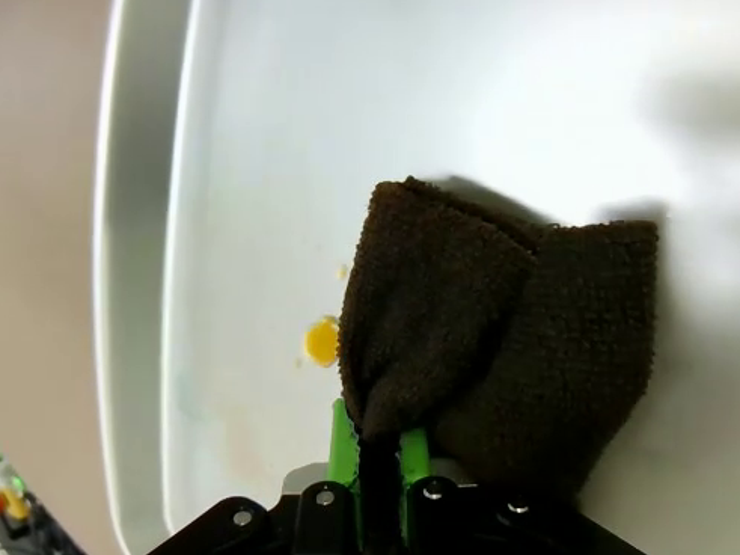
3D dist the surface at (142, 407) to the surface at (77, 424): 12.1 centimeters
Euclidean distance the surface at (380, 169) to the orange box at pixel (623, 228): orange box not found
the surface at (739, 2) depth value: 9.5 centimeters
